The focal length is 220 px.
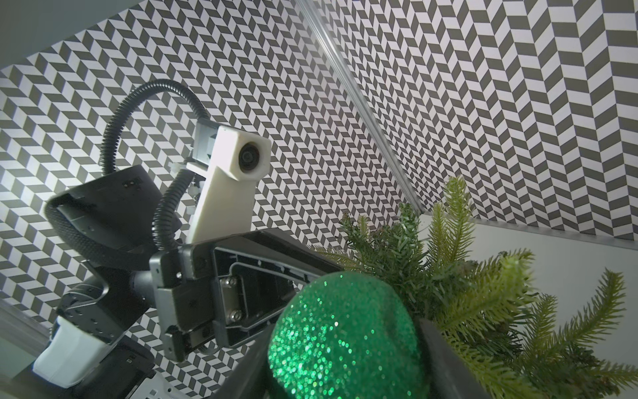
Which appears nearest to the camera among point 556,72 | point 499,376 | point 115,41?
point 499,376

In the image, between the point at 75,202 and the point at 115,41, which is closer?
the point at 75,202

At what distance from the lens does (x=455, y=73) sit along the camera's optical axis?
17.86 inches

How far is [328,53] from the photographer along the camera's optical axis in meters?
0.704

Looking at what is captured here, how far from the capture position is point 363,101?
73.7 centimetres

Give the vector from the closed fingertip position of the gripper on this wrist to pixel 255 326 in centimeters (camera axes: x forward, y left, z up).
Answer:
(4.8, 5.2, -2.2)

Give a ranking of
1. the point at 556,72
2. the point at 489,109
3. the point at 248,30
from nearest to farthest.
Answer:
the point at 556,72 < the point at 489,109 < the point at 248,30

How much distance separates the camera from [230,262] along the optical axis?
0.484 feet

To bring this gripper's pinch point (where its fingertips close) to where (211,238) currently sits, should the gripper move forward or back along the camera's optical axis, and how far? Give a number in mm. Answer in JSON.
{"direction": "forward", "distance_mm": 63}

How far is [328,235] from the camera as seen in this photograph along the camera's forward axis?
2.576 feet

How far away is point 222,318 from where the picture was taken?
0.481 feet

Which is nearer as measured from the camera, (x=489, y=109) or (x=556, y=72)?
(x=556, y=72)

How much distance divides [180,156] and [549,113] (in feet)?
2.600

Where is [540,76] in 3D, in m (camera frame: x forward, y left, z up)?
(0.351, -0.333, 0.189)

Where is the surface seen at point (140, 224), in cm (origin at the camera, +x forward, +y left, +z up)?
(18.2, 15.4, -1.5)

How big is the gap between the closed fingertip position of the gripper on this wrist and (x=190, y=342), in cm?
11.4

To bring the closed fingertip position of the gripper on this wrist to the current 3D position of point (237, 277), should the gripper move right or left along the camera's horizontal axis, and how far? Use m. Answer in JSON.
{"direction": "left", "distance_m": 0.066}

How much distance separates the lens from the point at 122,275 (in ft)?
0.591

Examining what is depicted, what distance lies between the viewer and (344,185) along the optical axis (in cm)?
78.8

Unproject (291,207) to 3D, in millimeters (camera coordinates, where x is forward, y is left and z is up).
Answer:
(721, 118, -11)

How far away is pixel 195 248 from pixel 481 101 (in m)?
0.542

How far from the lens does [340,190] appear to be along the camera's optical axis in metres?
0.784

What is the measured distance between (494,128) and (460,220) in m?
0.392

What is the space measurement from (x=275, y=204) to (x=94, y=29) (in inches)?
21.86

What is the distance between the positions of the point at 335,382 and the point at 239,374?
0.030m

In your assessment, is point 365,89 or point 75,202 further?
point 365,89

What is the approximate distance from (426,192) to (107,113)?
0.903 m
